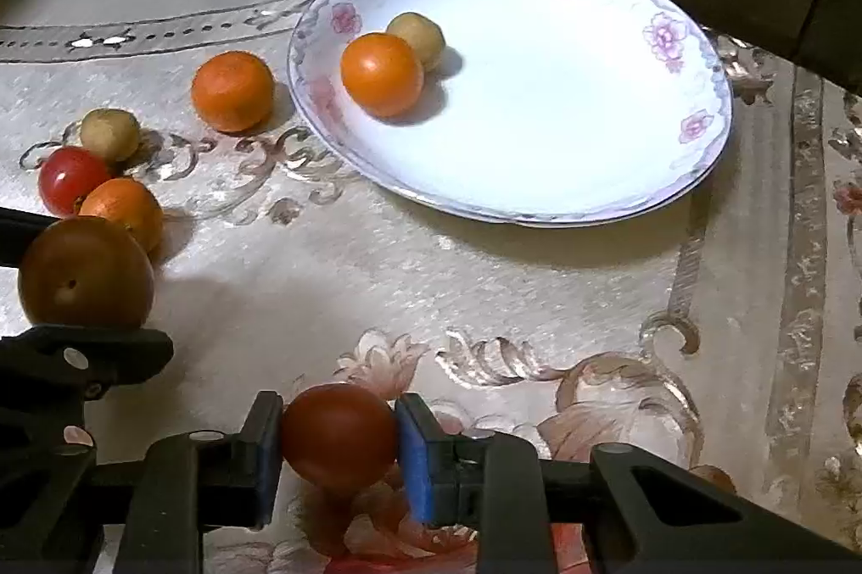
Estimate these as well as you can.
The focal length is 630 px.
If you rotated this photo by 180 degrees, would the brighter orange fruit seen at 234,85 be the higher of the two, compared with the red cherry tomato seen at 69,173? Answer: No.
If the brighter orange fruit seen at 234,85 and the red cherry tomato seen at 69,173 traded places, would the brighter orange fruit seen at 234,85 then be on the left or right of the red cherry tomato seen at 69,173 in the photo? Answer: Left.
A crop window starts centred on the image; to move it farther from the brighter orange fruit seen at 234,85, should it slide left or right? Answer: Right.
